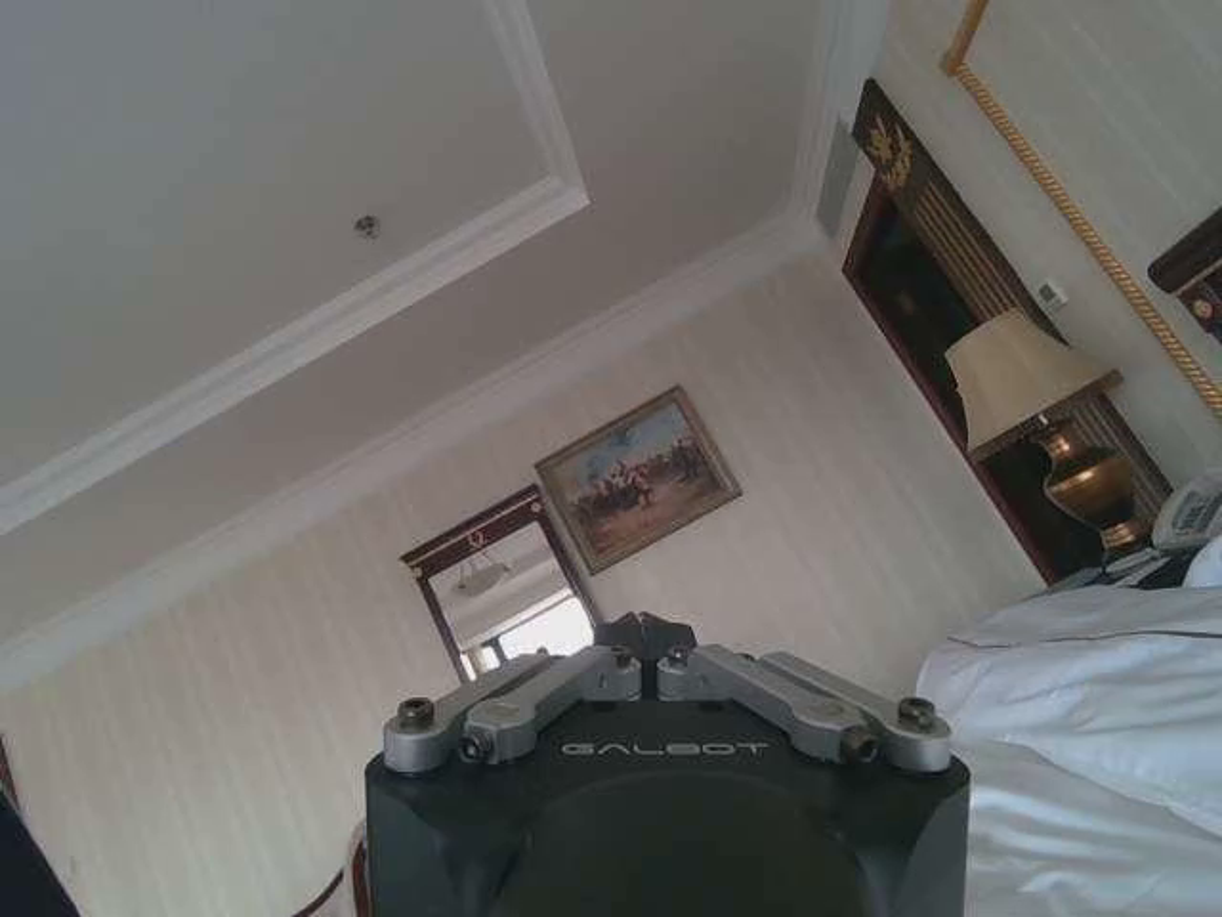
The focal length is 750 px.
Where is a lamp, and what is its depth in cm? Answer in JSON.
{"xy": [1016, 373], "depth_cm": 201.8}
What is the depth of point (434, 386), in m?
3.497
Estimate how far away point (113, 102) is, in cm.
171.7
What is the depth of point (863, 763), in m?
0.127
